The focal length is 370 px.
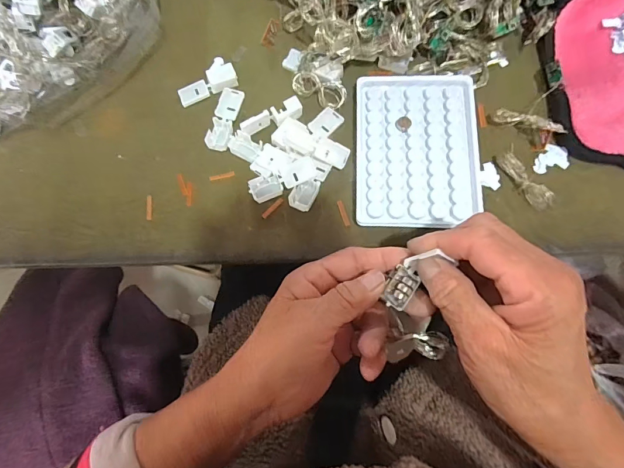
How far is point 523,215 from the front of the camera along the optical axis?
12.14 inches

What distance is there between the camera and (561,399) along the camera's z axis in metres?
0.196

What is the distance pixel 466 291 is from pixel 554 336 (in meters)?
0.044

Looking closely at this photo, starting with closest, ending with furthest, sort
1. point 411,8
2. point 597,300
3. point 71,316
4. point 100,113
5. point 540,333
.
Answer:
point 540,333, point 411,8, point 100,113, point 71,316, point 597,300

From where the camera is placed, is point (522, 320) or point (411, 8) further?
point (411, 8)

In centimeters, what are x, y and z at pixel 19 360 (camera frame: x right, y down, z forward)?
(-36.7, 15.8, 43.3)

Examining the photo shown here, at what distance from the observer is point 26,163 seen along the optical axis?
322mm

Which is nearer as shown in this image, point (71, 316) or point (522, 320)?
point (522, 320)

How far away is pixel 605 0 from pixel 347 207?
27.4cm

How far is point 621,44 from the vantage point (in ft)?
1.092

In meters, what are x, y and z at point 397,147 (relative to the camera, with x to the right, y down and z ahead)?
(0.069, -0.071, 0.314)

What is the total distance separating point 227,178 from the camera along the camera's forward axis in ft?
1.034

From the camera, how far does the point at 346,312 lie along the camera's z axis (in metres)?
0.236

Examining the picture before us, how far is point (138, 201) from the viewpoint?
311 mm

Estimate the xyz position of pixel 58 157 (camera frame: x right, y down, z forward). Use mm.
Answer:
(-234, -71, 323)

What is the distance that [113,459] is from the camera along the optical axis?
9.19 inches

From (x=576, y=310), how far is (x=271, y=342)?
0.521 ft

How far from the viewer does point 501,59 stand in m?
0.342

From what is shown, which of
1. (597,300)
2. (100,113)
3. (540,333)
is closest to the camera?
(540,333)

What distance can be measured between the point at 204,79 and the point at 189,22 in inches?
3.03

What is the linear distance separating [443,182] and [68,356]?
462 mm

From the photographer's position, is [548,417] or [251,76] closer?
[548,417]

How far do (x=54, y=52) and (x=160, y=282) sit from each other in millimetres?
771
